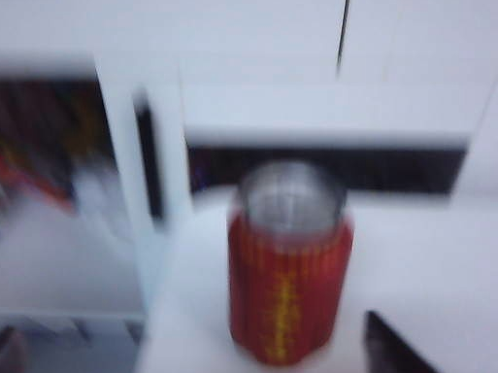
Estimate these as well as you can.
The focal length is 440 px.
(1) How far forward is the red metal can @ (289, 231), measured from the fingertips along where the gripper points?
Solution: 0.098m
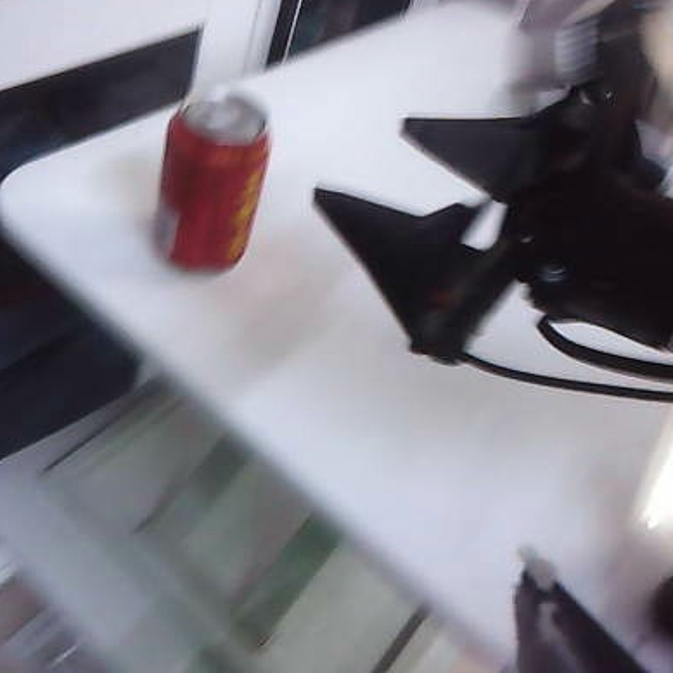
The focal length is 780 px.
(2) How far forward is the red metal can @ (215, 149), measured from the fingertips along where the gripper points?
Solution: 0.365m
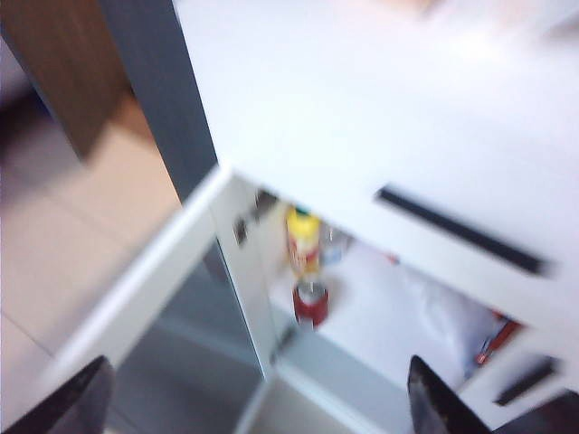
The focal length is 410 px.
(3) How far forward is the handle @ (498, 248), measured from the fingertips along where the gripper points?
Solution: 0.210m
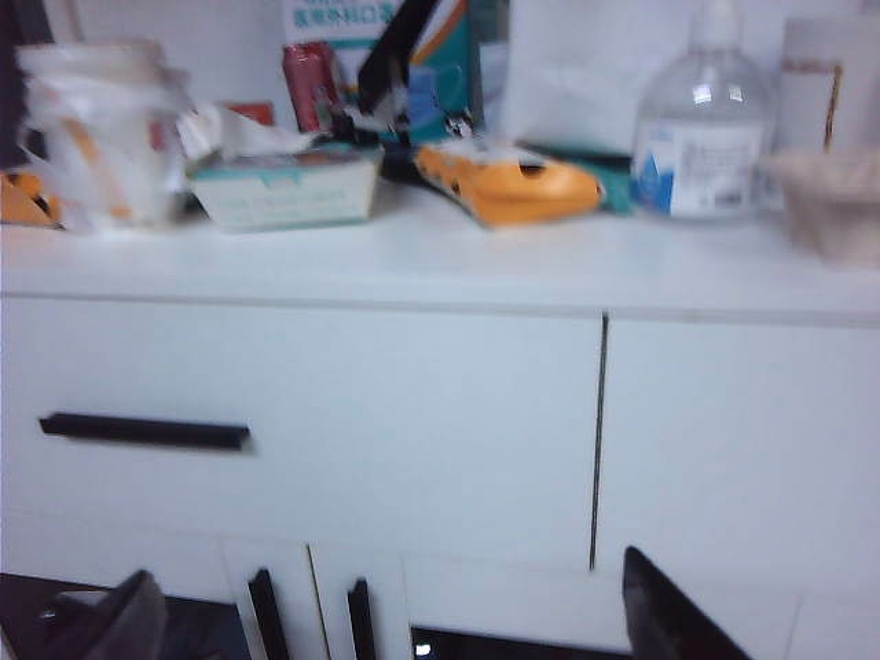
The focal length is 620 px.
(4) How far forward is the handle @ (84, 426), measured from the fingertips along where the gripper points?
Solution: 0.250m
